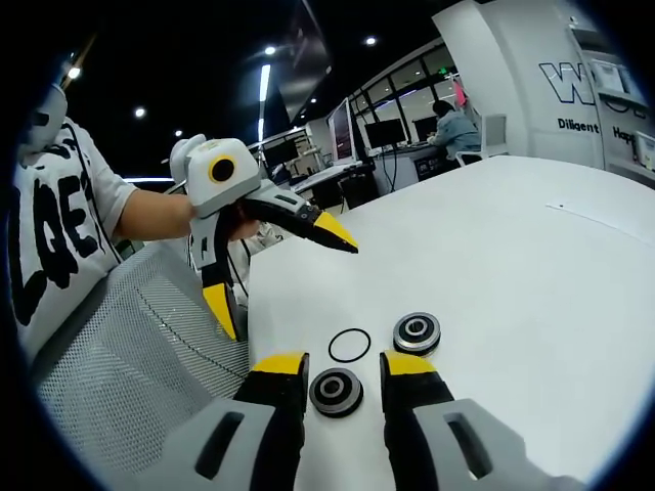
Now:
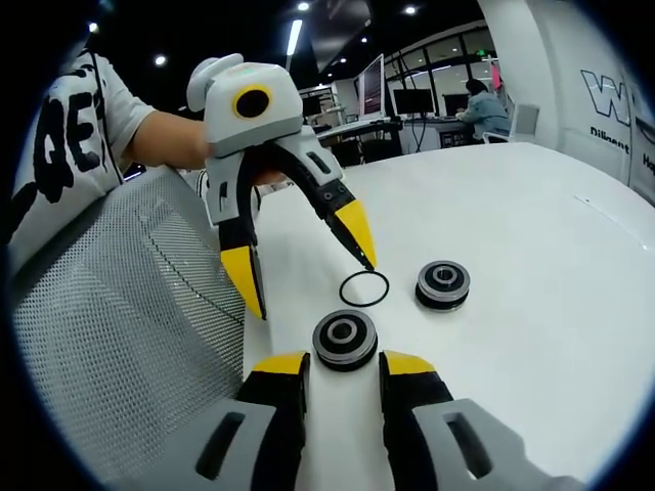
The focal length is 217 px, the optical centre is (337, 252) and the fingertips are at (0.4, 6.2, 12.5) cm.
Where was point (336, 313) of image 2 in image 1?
[326, 372]
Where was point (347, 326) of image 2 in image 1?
[336, 383]
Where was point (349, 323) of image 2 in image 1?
[337, 380]
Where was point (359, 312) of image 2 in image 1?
[345, 369]
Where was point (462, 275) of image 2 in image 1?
[432, 323]
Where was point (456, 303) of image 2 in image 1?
[431, 347]
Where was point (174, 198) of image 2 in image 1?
[169, 272]
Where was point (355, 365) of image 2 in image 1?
[345, 412]
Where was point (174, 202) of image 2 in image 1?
[169, 274]
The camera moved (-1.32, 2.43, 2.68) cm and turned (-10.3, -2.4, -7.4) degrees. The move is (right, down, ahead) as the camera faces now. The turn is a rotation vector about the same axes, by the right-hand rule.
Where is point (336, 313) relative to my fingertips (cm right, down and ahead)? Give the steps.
Match in image 1: (326, 372)
Lens distortion: too large to triangulate
Estimated depth ≈ 15.3 cm
Right of the camera = (x - centre x) · depth / focal length = (336 - 337) · 15.3 / 217 = -0.1 cm
Down from the camera = (y - centre y) · depth / focal length = (313 - 252) · 15.3 / 217 = 4.3 cm
From the fingertips = (right, down, depth) - fingertips = (-0.1, 4.3, 15.3) - (0.4, 6.2, 12.5) = (-0.5, -1.9, 2.8) cm
Would closing now pinch that exact spot? no
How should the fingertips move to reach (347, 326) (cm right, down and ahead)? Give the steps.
Match in image 1: (336, 383)
Lens distortion: too large to triangulate
Estimated depth ≈ 13.9 cm
Right of the camera ≈ 0.6 cm
Down from the camera ≈ 5.0 cm
From the fingertips = (right, down, depth) - fingertips = (0.6, 5.0, 13.9) - (0.4, 6.2, 12.5) = (0.2, -1.2, 1.4) cm
Would closing now pinch that exact spot? maybe
